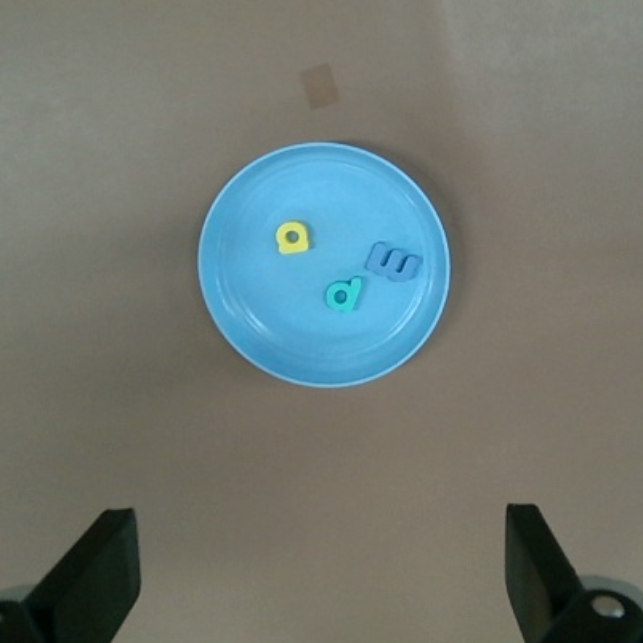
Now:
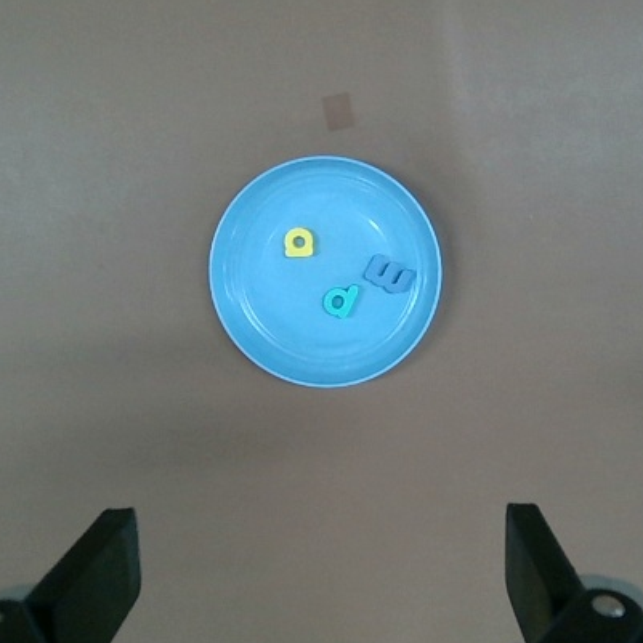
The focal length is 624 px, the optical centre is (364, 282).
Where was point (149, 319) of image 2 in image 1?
[145, 328]
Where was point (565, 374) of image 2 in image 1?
[590, 350]
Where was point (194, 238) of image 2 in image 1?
[180, 240]
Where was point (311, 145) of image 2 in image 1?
[294, 127]
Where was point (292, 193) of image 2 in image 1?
[278, 183]
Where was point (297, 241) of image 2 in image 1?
[290, 236]
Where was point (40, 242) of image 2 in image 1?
[20, 259]
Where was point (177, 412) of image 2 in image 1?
[187, 418]
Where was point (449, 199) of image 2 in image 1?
[453, 174]
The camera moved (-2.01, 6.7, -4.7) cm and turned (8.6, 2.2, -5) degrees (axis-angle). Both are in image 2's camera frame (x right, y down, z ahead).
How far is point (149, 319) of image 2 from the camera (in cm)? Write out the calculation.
In image 1: (145, 328)
Lens distortion: small
With the camera's turn undone = (145, 328) rotated by (-8.6, -2.2, 5) degrees = (105, 404)
Shift in y = 404 − 319 = 85 px
Pixels from centre = 404 − 282 = 122 px
Depth = (focal length × move down − pixels from centre × move ahead) / shift = (624 × 6.7 − 122 × (-4.7)) / 85 = (4180.8 − (-573.4)) / 85 = 4754.2 / 85 = 55.9 cm
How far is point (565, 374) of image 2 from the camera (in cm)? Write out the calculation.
In image 1: (590, 350)
Lens distortion: small
With the camera's turn undone = (590, 350) rotated by (-8.6, -2.2, 5) degrees = (559, 464)
Shift in y = 464 − 374 = 90 px
Pixels from centre = 464 − 282 = 182 px
Depth = (focal length × move down − pixels from centre × move ahead) / shift = (624 × 6.7 − 182 × (-4.7)) / 90 = (4180.8 − (-855.4)) / 90 = 5036.2 / 90 = 56.0 cm
